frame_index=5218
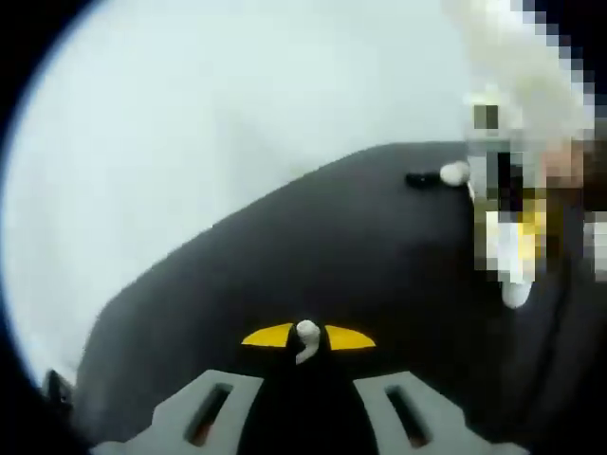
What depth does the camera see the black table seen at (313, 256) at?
0.210 m
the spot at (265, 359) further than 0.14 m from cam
no
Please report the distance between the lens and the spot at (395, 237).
0.185 m
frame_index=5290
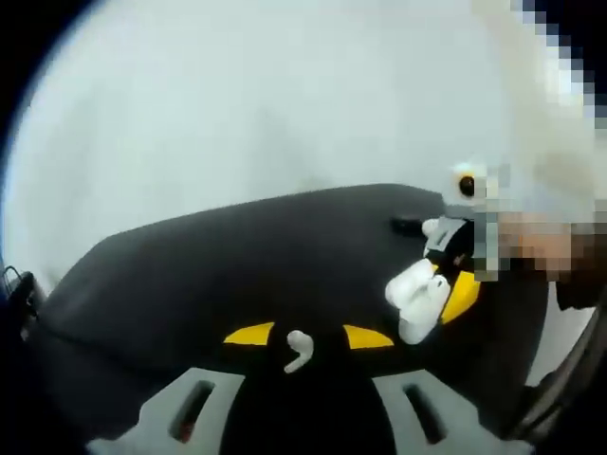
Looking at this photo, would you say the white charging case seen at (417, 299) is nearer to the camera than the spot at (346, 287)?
yes
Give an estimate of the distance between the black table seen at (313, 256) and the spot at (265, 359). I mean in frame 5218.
0.145 m
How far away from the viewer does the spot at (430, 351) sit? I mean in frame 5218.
0.082 m
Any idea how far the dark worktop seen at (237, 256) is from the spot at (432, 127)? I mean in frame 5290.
0.811 m
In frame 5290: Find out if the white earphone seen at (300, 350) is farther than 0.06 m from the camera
yes
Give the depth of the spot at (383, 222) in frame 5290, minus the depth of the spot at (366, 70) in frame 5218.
-0.224 m
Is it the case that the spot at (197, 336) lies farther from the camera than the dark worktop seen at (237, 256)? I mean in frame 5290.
no
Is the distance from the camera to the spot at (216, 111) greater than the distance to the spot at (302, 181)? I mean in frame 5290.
no
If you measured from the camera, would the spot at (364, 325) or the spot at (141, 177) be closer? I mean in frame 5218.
the spot at (364, 325)
